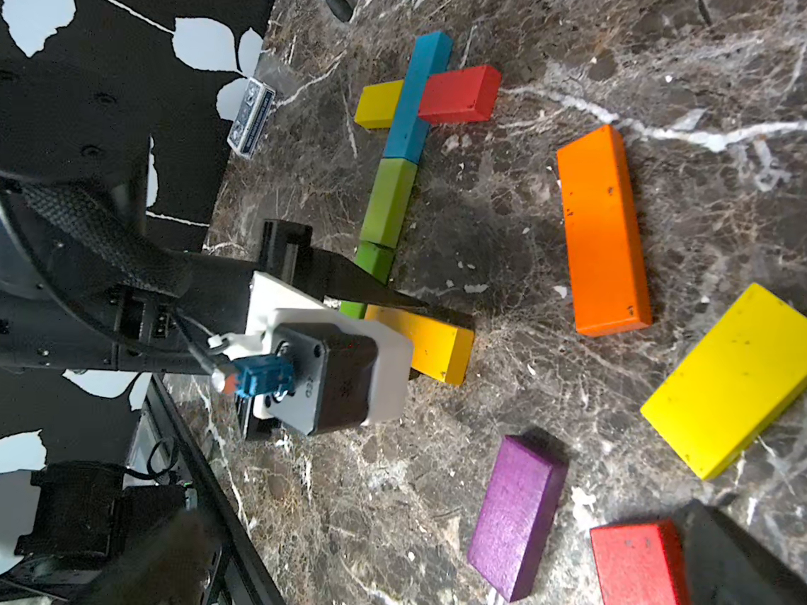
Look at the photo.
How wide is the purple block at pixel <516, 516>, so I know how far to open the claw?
about 32 mm
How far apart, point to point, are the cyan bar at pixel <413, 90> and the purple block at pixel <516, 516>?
about 268 mm
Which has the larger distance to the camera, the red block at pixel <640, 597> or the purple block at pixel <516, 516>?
the purple block
